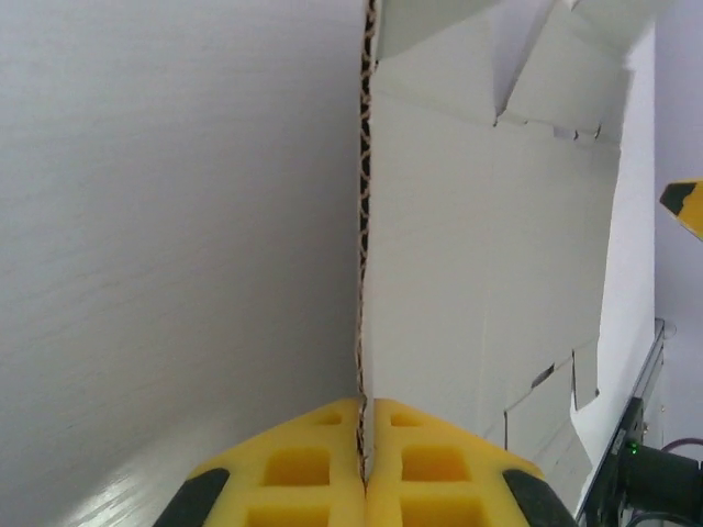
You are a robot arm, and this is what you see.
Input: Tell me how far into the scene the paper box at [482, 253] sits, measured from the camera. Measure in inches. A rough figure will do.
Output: The camera is 7 in from the paper box at [482, 253].
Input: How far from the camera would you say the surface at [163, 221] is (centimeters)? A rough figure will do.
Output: 9 cm or so.
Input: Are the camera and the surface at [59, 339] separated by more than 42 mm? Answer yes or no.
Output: yes
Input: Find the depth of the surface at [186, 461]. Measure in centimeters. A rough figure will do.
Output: 10 cm or so.
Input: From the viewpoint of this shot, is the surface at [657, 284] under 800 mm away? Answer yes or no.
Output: yes
